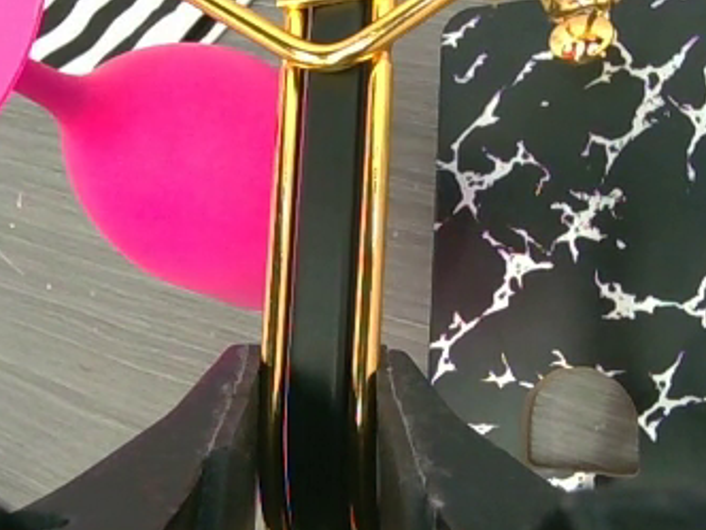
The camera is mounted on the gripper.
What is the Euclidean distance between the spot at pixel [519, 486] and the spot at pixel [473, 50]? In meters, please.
Somewhere around 0.359 m.
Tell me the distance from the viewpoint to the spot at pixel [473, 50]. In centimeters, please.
Approximately 41.6 cm.
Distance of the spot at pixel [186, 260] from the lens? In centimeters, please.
The camera is 24.6 cm from the spot at pixel [186, 260].
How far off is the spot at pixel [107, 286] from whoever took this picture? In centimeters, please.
The depth is 50.5 cm.
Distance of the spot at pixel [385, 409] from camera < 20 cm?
yes
